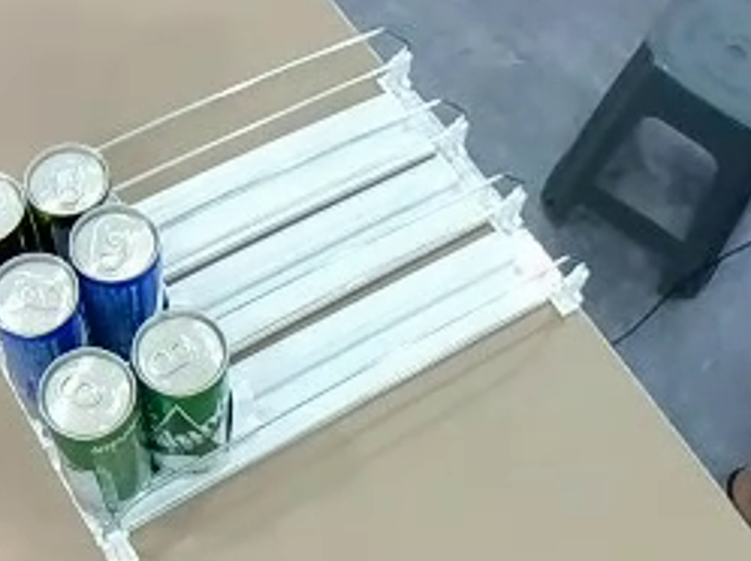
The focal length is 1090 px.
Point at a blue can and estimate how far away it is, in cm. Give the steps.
Location: (113, 242)
Edge pixels: (81, 284), (157, 279)
Apparent size = sqrt((157 - 81)^2 + (284 - 279)^2) = 76 px
Real size ≈ 4.2 cm
Depth = focal length * real size / apparent size = 1090 * 4.2 / 76 = 60.2 cm
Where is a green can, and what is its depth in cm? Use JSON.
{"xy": [85, 396], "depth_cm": 54.4}
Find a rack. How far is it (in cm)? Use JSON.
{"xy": [348, 245], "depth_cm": 76.9}
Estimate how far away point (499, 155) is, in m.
1.964
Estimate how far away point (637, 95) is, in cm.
162.0
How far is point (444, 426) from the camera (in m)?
0.727
